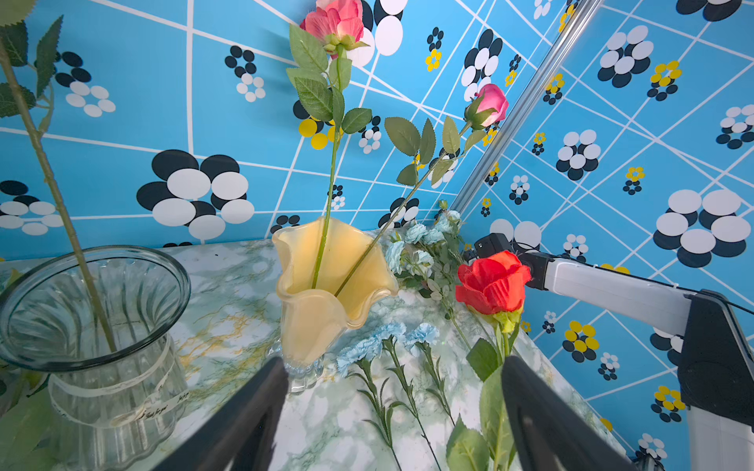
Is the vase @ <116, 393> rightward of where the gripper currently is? no
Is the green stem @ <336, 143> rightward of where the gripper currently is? no
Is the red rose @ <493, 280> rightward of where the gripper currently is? yes
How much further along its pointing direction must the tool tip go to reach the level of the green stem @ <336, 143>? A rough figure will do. 30 centimetres
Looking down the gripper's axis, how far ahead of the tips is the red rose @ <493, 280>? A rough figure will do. 13 centimetres
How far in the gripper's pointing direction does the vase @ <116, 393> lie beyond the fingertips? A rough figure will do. 7 centimetres
